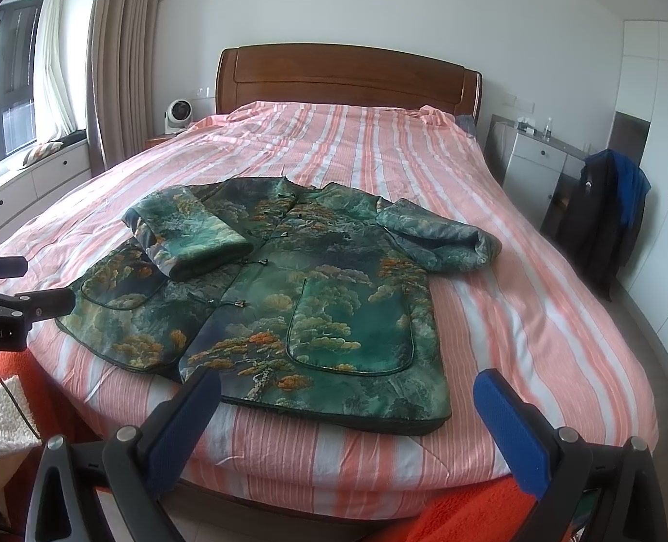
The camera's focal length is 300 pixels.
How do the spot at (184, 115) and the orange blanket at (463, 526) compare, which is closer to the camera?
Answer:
orange blanket at (463, 526)
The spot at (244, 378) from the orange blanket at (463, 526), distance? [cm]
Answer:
27.5
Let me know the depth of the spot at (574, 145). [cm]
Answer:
180.6
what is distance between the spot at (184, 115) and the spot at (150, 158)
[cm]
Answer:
144.4
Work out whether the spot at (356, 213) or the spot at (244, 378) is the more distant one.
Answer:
spot at (356, 213)
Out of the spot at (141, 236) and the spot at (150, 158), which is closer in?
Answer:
spot at (141, 236)
